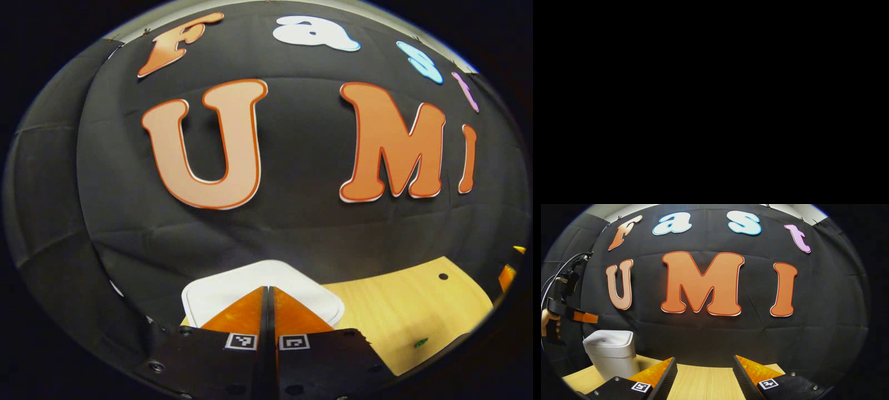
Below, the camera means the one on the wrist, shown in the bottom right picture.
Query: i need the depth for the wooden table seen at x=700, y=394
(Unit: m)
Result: The camera is 0.309 metres from the wooden table seen at x=700, y=394.
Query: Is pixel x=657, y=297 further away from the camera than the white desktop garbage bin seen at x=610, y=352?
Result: Yes.
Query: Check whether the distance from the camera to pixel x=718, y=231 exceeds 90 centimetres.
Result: No.
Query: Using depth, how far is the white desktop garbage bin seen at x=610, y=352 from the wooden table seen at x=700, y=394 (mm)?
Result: Approximately 377 millimetres.
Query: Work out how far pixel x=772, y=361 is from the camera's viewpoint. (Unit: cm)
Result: The camera is 51.8 centimetres from pixel x=772, y=361.
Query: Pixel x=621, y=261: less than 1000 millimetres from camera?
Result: Yes.
